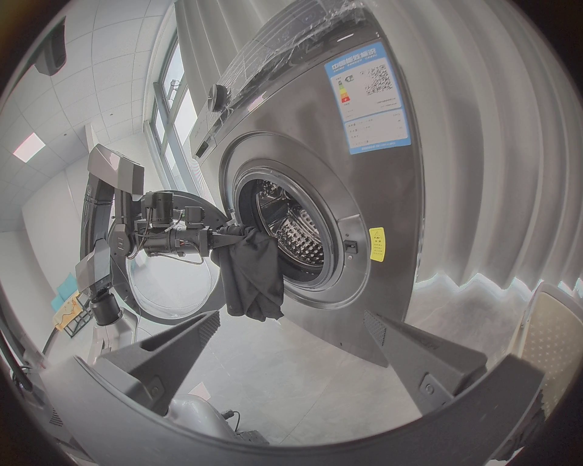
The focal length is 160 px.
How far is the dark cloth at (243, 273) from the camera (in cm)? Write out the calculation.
Real size ≈ 13.0 cm
Opposite edges: (221, 277), (279, 268)
Size in pixels = √((279 − 221)² + (277 − 268)²) = 59 px
Depth = focal length × real size / size in pixels = 160 × 13.0 / 59 = 35.3 cm
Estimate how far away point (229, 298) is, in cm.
32.3
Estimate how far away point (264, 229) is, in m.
0.529
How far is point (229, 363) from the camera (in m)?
0.520
